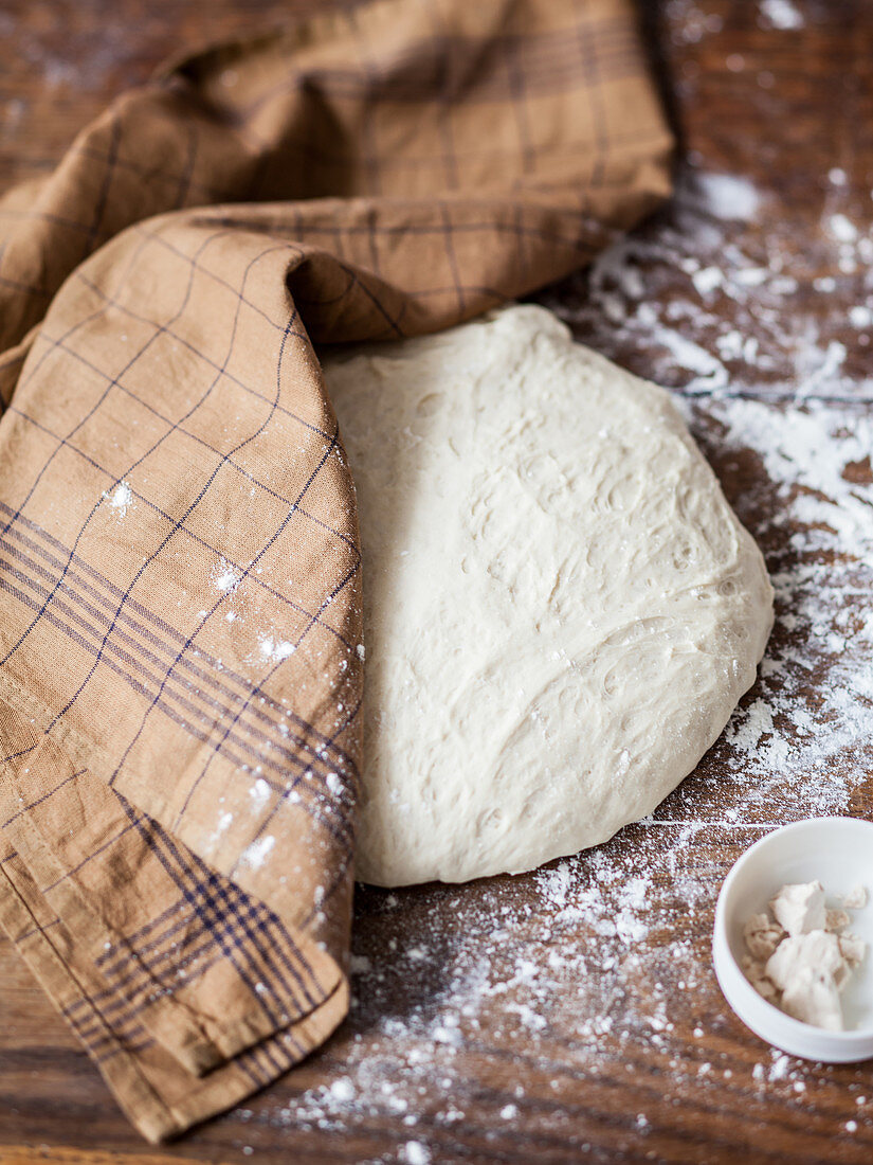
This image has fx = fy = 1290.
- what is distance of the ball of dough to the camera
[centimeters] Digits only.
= 43.2
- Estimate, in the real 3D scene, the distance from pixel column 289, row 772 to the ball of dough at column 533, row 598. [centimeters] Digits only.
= 10.0
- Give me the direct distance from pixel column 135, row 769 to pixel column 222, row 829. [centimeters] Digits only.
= 3.8
